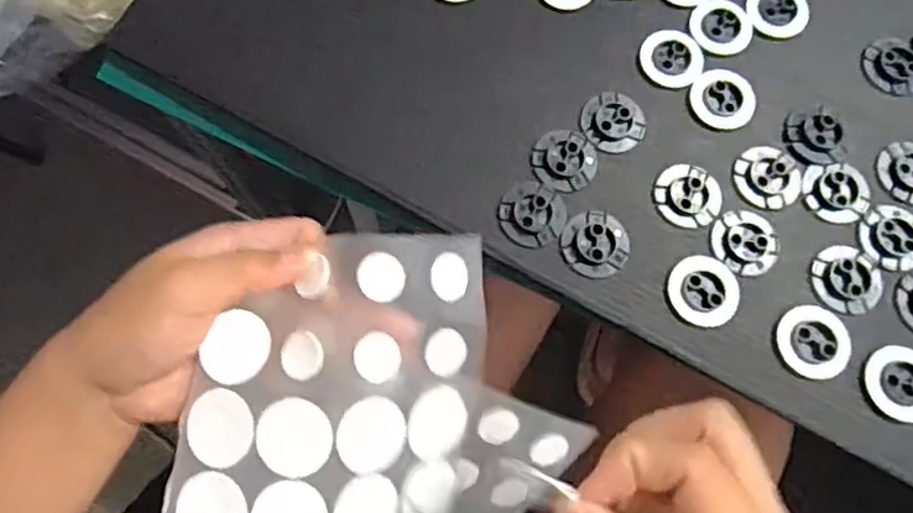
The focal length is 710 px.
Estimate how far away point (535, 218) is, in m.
0.30
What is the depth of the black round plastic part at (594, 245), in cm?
30.0
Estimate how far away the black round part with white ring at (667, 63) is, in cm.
32.4
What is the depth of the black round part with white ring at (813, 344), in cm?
28.6
